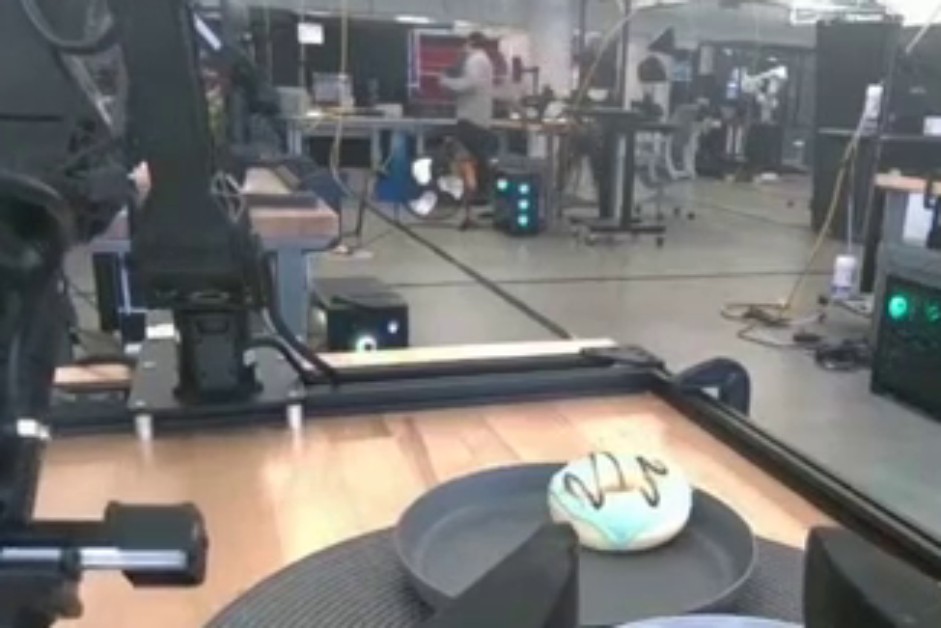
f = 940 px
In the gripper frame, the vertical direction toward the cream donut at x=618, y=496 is down.
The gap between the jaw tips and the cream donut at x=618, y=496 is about 42 cm.
